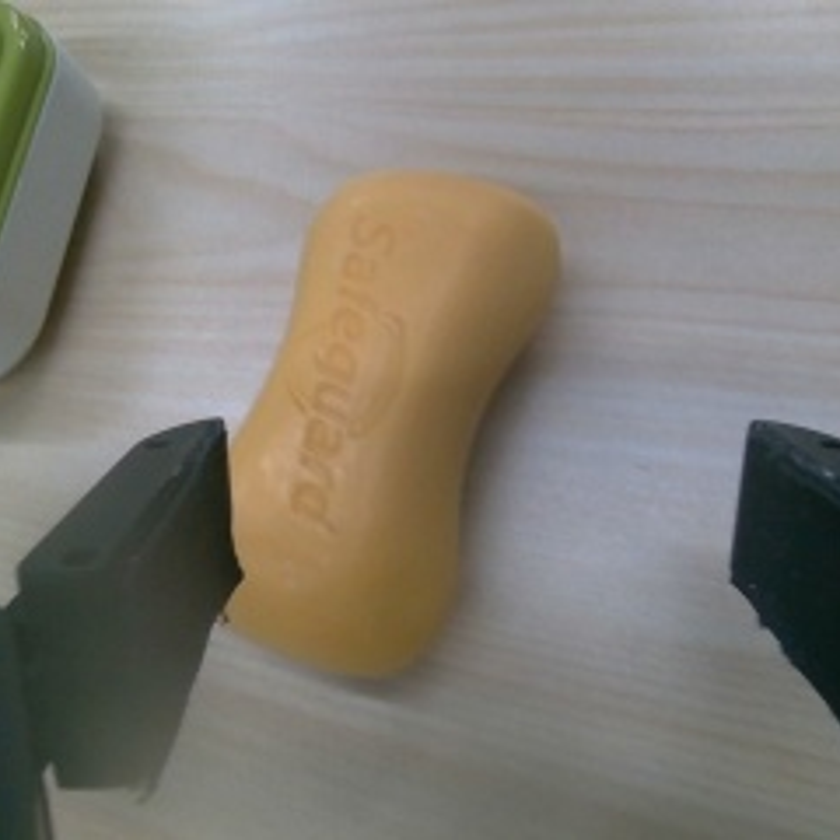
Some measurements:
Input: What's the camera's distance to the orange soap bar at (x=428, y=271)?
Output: About 13.3 cm.
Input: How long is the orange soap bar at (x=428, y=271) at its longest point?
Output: That's around 9.0 cm.
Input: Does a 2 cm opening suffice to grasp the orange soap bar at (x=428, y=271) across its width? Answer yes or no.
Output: no
